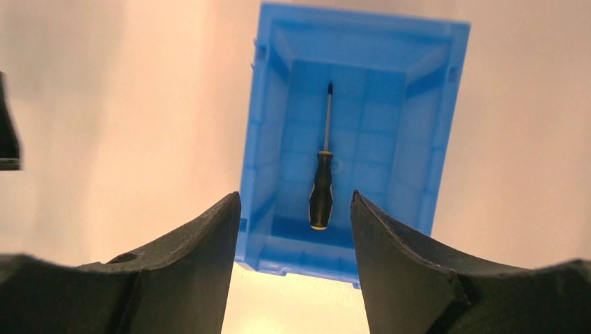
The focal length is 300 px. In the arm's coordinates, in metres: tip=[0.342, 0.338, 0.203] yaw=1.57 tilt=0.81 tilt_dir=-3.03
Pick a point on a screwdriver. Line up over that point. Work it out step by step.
Screwdriver: at (320, 196)
Where the gripper would land: (315, 168)
Offset right in the picture ≈ 0.006 m
Offset up in the picture ≈ -0.029 m
Picture right, in the arm's axes = (cos(yaw), sin(yaw)) = (cos(1.57), sin(1.57)) = (0.001, 1.000)
Picture up, in the arm's axes = (-sin(yaw), cos(yaw)) = (-1.000, 0.001)
Move = offset right · picture right + offset up · picture up = 0.006 · (0.001, 1.000) + (-0.029) · (-1.000, 0.001) = (0.029, 0.006) m
Goal = tip + move = (0.342, 0.338) + (0.029, 0.006) = (0.371, 0.344) m
Distance to move = √(0.029² + 0.006²) = 0.030 m
Already lined up (within 0.02 m)? 0.030 ≥ 0.02, so no
